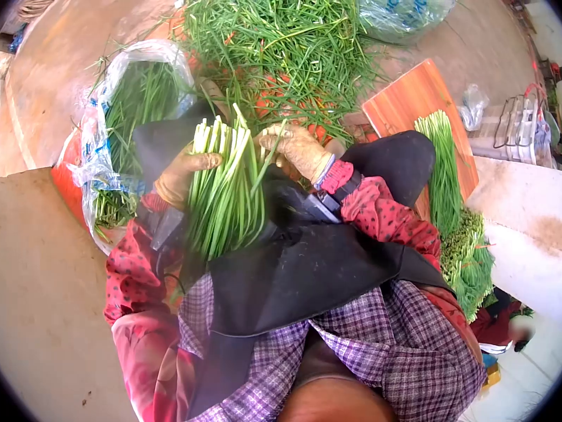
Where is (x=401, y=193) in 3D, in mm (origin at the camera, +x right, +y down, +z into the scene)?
(245, -32, 391)

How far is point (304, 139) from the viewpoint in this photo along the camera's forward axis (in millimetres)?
314

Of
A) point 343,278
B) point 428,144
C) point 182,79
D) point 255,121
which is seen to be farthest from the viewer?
point 255,121

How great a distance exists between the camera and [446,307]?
182 millimetres

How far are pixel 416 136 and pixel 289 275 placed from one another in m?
0.381

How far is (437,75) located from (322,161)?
0.643 metres

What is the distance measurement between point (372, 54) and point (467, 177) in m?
0.673

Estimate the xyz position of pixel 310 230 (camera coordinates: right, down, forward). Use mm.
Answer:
(40, 27, 292)

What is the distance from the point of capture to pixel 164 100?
18.34 inches

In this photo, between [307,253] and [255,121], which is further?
[255,121]

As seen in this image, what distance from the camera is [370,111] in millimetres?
493

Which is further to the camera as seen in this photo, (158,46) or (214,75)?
(214,75)

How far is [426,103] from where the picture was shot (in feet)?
1.650

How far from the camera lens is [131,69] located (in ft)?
1.325

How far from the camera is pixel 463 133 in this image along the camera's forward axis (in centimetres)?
54.9

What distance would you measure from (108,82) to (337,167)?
606 mm

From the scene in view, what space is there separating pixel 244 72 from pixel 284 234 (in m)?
0.612

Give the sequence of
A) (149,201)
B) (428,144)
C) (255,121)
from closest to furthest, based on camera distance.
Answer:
(149,201), (428,144), (255,121)

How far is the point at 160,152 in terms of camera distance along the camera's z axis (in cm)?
34.8

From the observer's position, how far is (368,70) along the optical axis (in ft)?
2.356

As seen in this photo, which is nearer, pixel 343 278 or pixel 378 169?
pixel 343 278

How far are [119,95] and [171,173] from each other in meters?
0.395

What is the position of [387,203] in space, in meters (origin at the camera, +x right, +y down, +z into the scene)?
(0.169, -0.010, 0.315)
